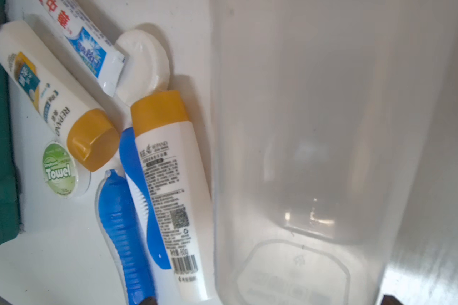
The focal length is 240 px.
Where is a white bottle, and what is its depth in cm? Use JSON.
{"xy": [164, 128], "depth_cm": 14.0}
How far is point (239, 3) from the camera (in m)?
0.131
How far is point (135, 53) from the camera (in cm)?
15.2
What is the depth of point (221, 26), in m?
0.137
